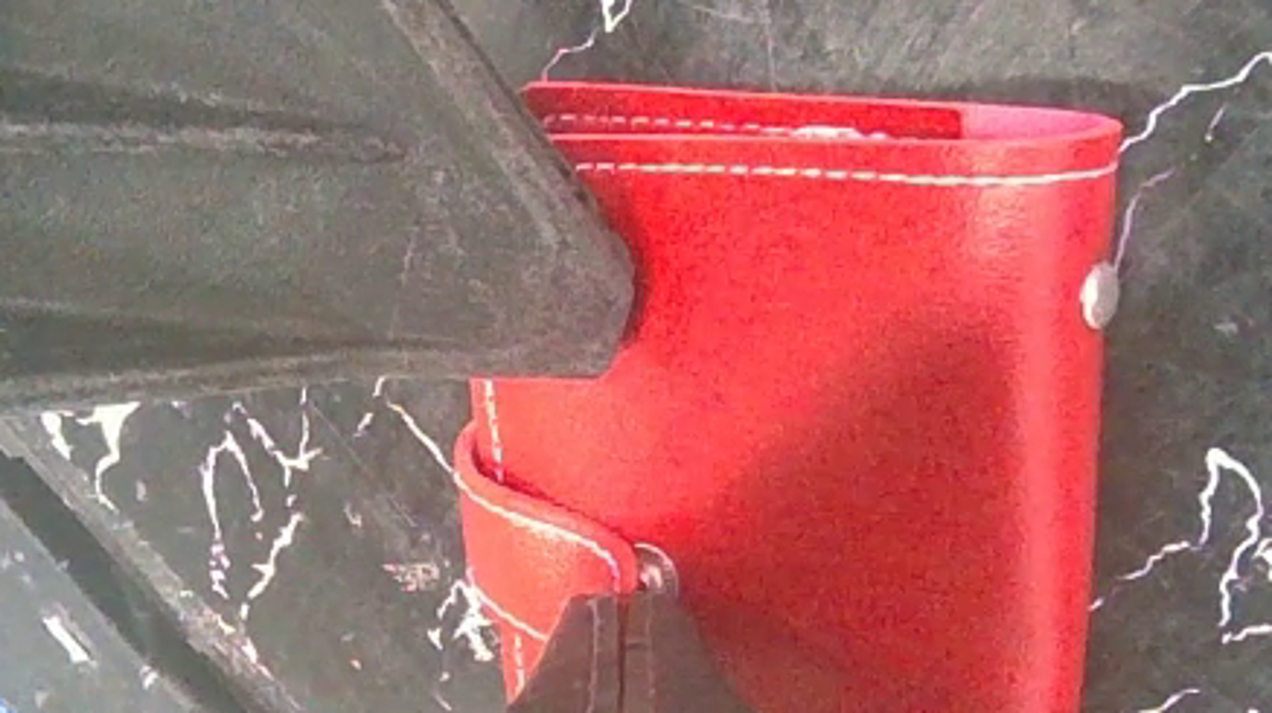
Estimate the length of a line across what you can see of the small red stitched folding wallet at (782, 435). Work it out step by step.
Real span ~ 7.5 cm
Opposite edges: (475, 413), (1093, 459)
Span in the image = sqrt((1093 - 475)**2 + (459 - 413)**2) = 620 px
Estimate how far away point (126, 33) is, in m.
0.10
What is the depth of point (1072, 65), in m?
0.12
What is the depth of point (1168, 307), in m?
0.12
